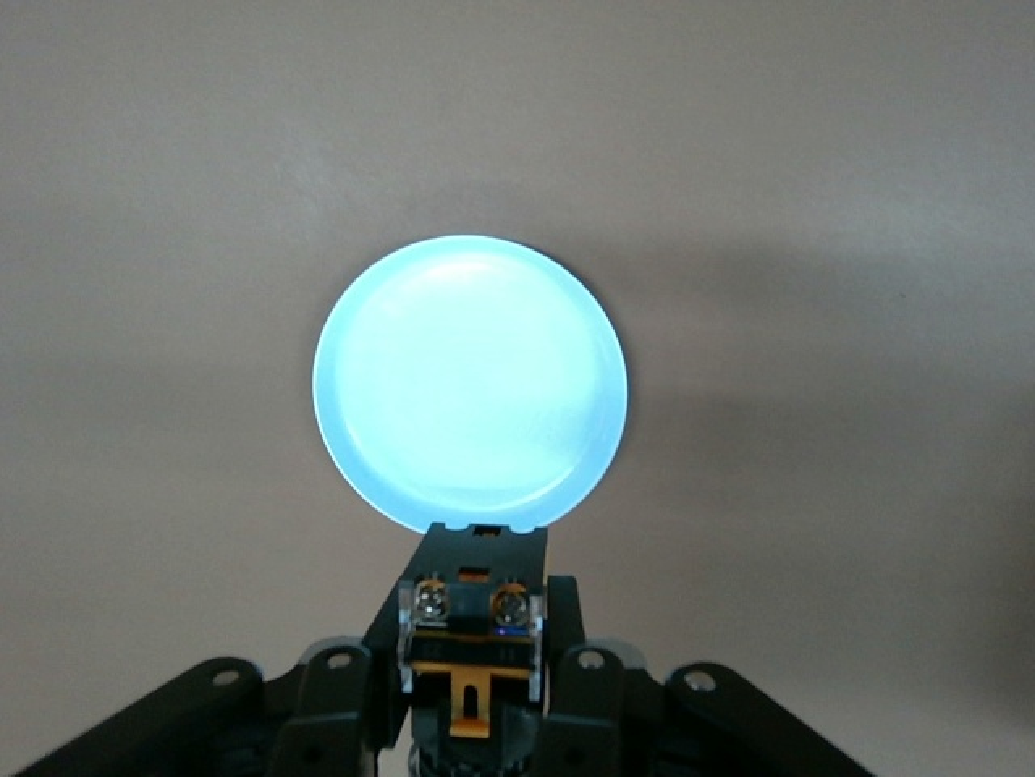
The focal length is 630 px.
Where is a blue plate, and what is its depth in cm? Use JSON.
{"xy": [471, 381], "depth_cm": 38.3}
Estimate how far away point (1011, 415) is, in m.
0.378
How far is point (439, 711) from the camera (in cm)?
12.8
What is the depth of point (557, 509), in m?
0.389
